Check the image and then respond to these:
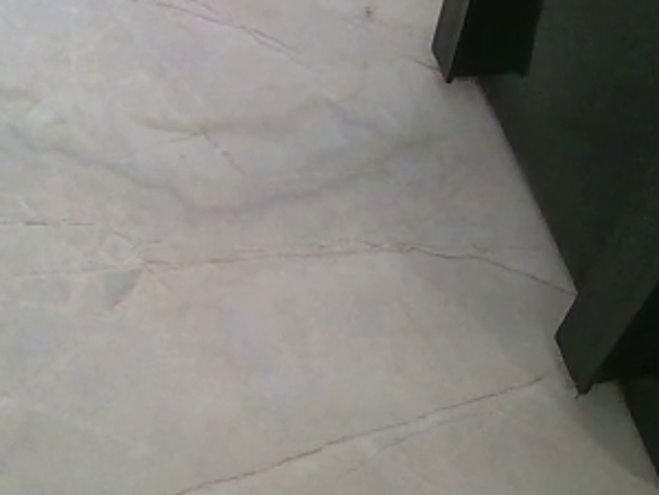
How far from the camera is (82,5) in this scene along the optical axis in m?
0.23

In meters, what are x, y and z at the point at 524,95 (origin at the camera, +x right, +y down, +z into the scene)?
(0.045, -0.035, 0.198)

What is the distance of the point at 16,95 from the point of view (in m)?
0.21

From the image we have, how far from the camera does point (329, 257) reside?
0.614 feet

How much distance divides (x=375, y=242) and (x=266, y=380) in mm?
43

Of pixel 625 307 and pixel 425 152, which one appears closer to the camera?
pixel 625 307

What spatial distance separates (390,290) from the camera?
0.602ft

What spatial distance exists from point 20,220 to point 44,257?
12 millimetres

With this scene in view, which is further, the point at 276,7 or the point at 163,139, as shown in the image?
the point at 276,7

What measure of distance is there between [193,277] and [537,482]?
8.0cm

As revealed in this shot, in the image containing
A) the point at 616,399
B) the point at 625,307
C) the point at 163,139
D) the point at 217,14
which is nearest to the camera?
the point at 625,307

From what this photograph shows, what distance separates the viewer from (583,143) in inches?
6.79

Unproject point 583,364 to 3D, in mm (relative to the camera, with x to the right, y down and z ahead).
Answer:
(50, 23, 168)

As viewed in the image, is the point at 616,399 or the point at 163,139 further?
the point at 163,139

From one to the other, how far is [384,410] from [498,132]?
8.5 cm

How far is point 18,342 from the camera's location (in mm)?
166

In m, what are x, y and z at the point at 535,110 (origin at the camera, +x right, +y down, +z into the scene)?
(0.046, -0.031, 0.194)

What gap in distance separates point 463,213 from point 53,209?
0.09 metres

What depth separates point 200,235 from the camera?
187mm

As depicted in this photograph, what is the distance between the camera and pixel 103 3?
0.23 metres

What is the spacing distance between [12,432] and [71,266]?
3.8cm

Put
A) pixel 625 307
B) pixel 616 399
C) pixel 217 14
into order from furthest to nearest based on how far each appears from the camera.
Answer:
pixel 217 14
pixel 616 399
pixel 625 307

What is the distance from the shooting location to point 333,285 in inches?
7.19
